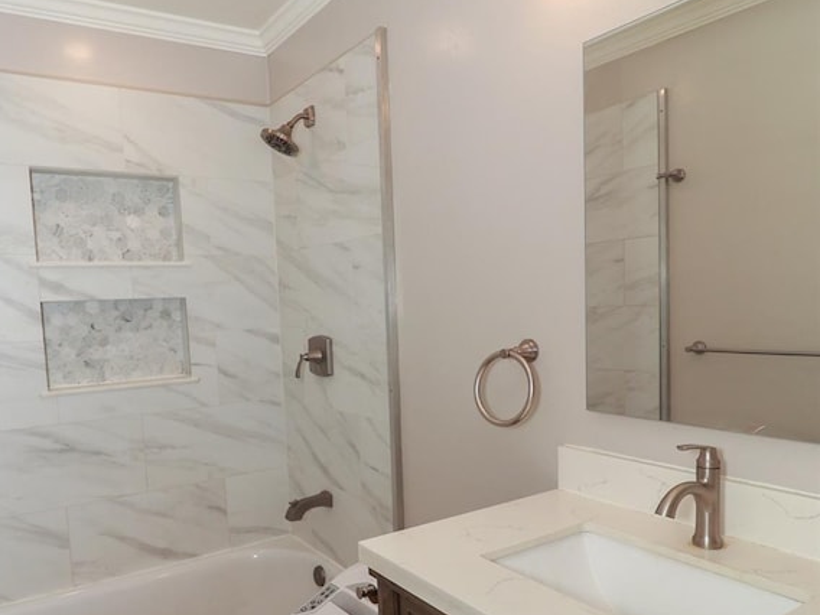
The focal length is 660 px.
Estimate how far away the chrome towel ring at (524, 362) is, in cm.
152.2
